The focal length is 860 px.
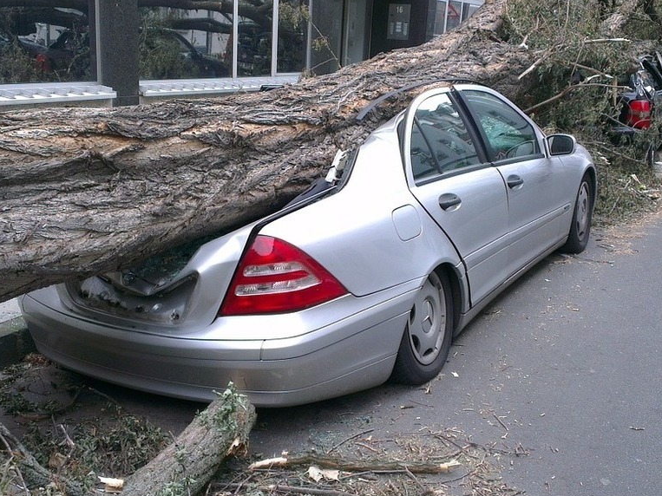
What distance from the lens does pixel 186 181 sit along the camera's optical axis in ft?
13.7

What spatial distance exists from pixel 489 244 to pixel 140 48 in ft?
23.7

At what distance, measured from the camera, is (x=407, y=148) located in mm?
4779

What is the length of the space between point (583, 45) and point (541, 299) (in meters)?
3.38

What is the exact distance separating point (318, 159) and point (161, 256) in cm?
116

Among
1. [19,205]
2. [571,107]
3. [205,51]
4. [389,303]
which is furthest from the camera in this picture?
[205,51]

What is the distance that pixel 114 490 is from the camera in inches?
130

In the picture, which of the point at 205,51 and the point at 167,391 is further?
the point at 205,51

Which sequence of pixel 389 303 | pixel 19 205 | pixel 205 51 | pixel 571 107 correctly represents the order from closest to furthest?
pixel 19 205 < pixel 389 303 < pixel 571 107 < pixel 205 51

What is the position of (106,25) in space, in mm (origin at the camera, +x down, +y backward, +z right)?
(-2683, -10417, -2709)

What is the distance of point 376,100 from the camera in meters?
5.55

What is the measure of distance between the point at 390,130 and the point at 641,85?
749cm

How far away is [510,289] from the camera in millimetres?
6482

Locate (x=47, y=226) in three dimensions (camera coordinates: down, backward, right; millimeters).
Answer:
(-86, -3486, -1148)

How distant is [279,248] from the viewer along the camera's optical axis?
12.6 feet

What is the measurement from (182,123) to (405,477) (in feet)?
6.73

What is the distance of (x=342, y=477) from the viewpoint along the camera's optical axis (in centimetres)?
363

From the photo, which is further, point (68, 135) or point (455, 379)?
point (455, 379)

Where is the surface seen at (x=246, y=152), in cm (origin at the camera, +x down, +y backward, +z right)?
(-51, -463, -45)

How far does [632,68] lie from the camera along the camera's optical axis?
963 centimetres

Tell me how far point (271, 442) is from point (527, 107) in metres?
5.80

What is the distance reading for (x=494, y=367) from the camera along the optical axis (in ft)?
16.4
